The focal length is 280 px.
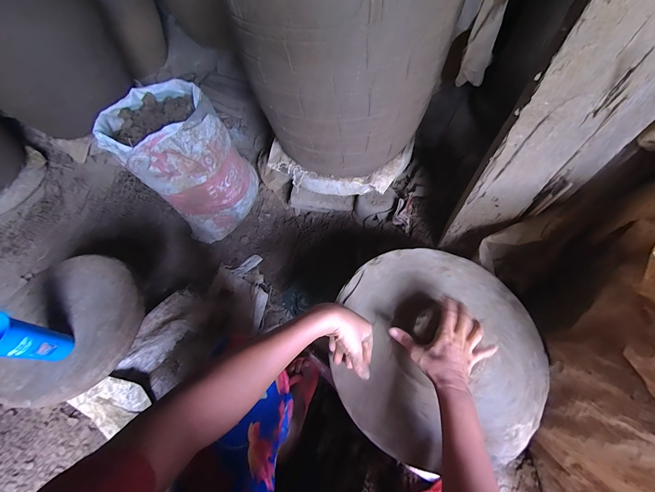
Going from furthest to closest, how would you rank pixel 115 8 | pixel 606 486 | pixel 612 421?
pixel 115 8 → pixel 606 486 → pixel 612 421

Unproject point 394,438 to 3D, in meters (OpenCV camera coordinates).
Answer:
(0.100, 0.287, 0.413)

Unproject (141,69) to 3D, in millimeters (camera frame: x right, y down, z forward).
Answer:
(-770, -730, 1148)

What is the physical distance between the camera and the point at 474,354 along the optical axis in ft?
1.36

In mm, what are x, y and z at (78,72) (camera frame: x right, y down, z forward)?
(-804, -560, 899)

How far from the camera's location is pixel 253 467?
0.35 m

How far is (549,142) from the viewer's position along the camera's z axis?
412 millimetres

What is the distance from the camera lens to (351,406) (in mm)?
437

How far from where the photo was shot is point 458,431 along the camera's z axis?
12.54 inches

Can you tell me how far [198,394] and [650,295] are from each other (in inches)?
20.03

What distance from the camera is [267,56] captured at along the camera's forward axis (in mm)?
455

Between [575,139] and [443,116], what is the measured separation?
0.63 metres

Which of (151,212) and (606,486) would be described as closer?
(606,486)

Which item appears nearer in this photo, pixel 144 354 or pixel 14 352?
pixel 14 352

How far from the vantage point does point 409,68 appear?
458mm

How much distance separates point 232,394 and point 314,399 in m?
0.44

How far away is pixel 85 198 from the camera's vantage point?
104.2 centimetres

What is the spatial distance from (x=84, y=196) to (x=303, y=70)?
1.06m

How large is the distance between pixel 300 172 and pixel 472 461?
65.3cm

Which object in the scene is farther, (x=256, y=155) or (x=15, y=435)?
(x=256, y=155)

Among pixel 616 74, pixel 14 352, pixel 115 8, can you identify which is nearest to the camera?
pixel 616 74

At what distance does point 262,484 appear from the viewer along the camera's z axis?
0.36m

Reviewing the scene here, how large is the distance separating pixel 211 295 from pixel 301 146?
1.739 ft
